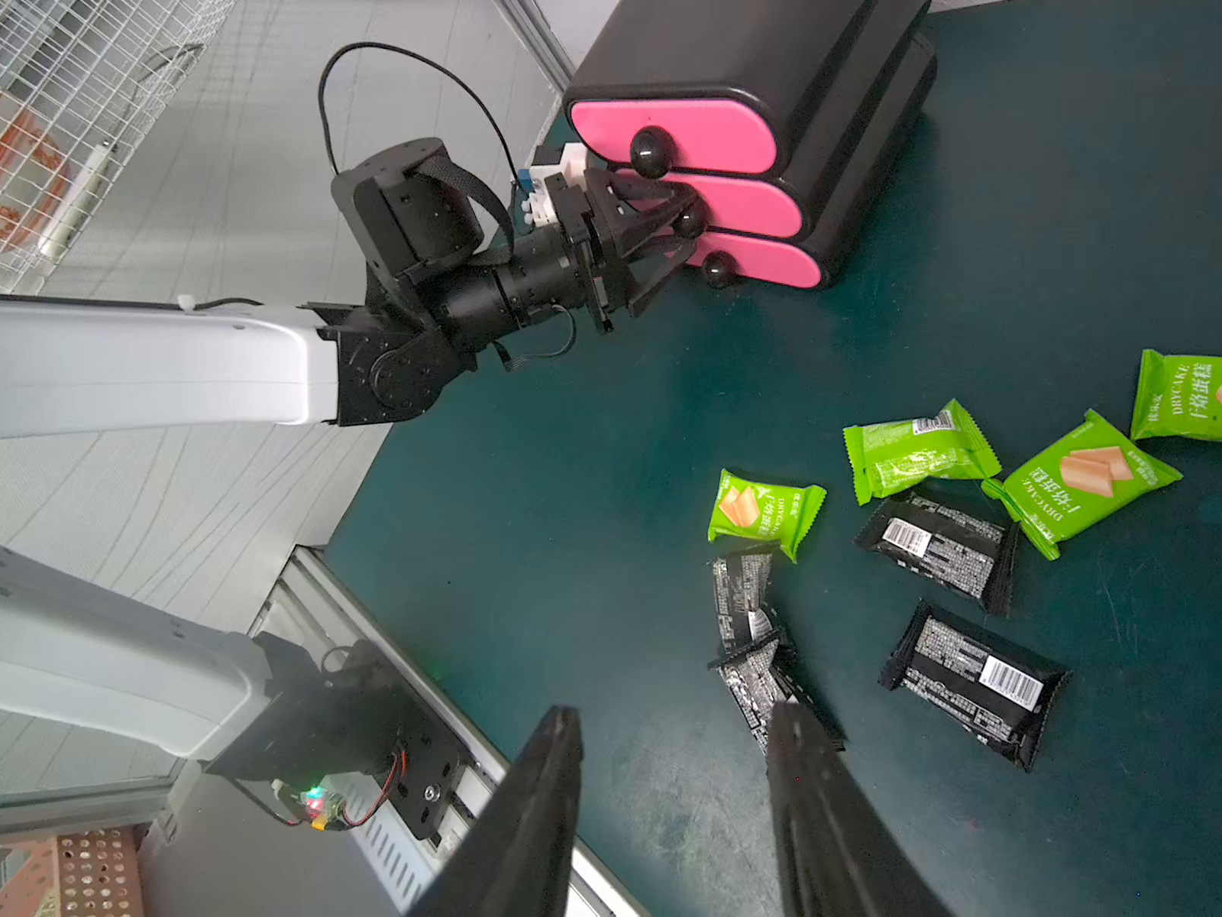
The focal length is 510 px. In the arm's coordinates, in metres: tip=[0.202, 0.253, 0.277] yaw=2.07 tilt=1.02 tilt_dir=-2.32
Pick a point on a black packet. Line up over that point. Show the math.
Black packet: pixel (994, 685)
Going straight down, the gripper lands at: (870, 740)
Error right in the image: about 0.071 m
Error up in the image: about 0.025 m
Image right, in the arm's axes = (cos(yaw), sin(yaw)) = (cos(2.07), sin(2.07)) = (-0.479, 0.878)
Image up, in the arm's axes = (-sin(yaw), cos(yaw)) = (-0.878, -0.479)
Move = error right * image right + error up * image up = 0.071 * (-0.479, 0.878) + 0.025 * (-0.878, -0.479) = (-0.056, 0.050) m
Goal = tip + move = (0.202, 0.253) + (-0.056, 0.050) = (0.146, 0.303) m
Length of the move = sqrt((-0.056)^2 + 0.050^2) = 0.075 m
Lined up before the move (within 0.02 m)? 0.075 >= 0.02, so no
